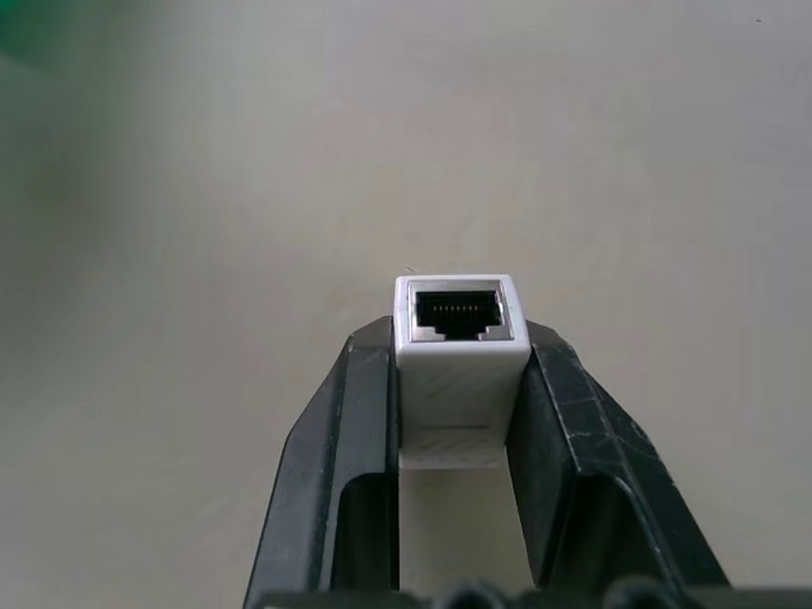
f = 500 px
**Question:** Point to the coupler, then give the depth in millimetres. It may not be in the frame, in which case answer None.
**Answer:** 457,344, 76 mm

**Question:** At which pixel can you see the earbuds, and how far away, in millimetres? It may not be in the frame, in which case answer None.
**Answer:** None

